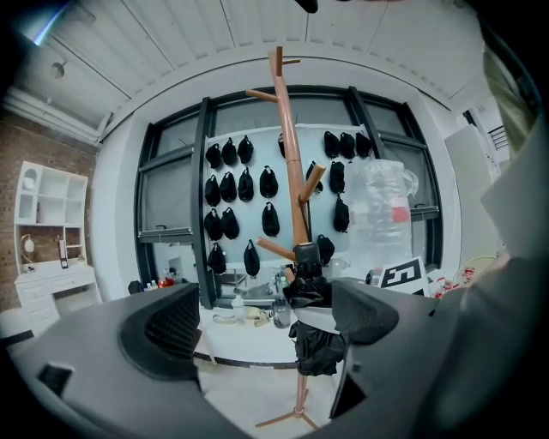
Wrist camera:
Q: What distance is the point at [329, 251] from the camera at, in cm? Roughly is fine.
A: 94cm
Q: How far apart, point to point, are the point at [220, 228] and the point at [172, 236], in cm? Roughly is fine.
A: 50cm
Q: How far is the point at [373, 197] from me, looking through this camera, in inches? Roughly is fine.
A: 16in
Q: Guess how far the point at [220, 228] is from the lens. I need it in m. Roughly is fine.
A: 1.03m
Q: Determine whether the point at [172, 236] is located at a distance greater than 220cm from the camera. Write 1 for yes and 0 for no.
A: 0
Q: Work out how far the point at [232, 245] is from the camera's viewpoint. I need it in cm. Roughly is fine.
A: 108cm
